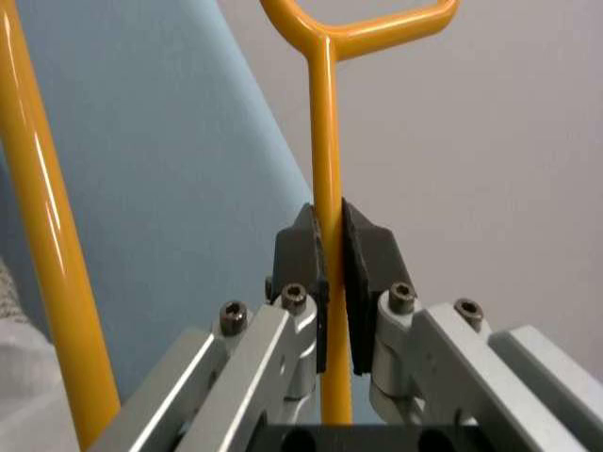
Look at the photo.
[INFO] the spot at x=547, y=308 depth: 0.603 m
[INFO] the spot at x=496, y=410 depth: 0.055 m
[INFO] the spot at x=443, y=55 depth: 0.597 m
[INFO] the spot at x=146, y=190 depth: 0.479 m
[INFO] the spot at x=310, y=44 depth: 0.127 m
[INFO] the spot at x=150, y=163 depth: 0.479 m
